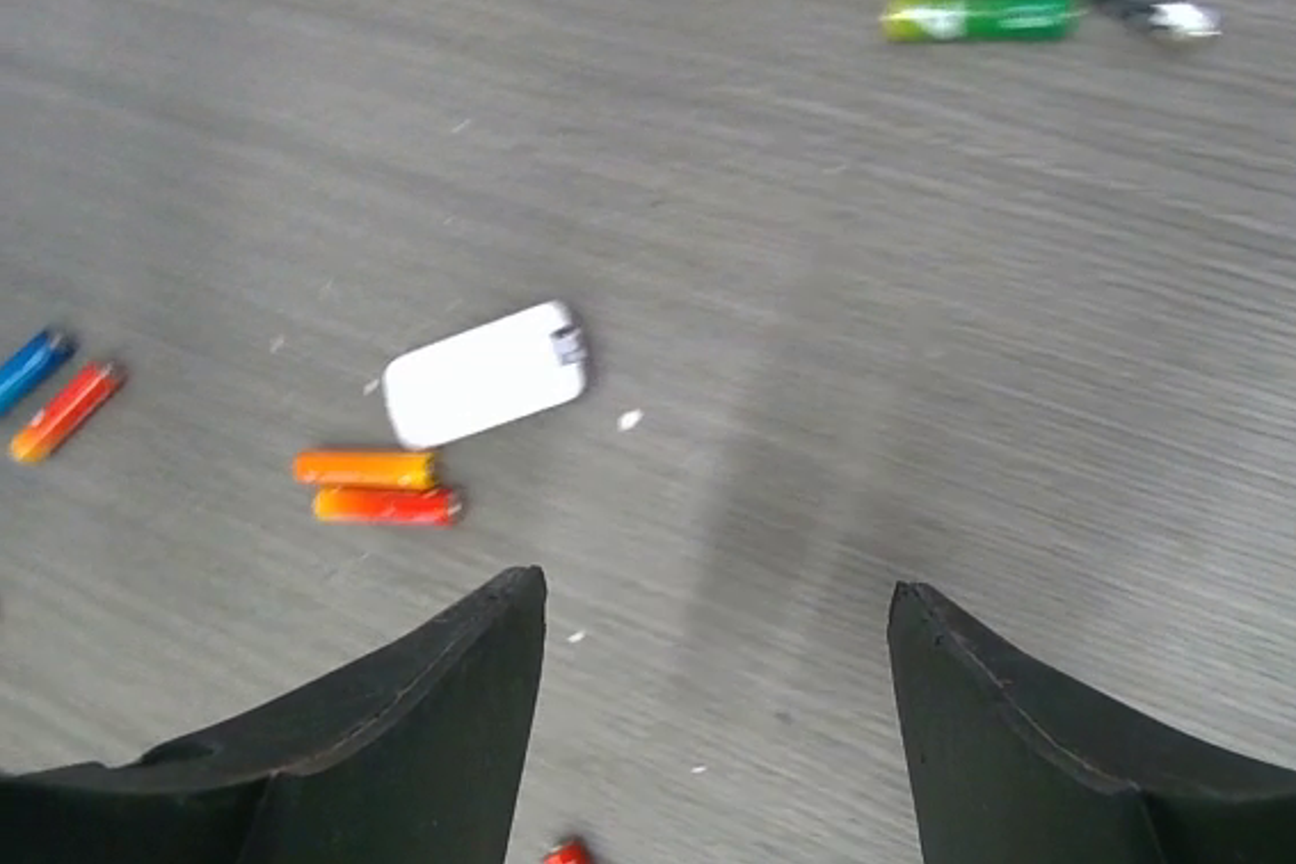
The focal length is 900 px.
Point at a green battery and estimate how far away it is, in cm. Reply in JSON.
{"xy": [1025, 14], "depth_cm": 20.3}
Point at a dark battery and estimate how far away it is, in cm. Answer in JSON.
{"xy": [1141, 14], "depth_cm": 20.0}
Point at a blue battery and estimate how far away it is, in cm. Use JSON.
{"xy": [49, 350], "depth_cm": 27.7}
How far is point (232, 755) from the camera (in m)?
0.07
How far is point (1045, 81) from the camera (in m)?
0.21
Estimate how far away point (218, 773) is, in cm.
6.5
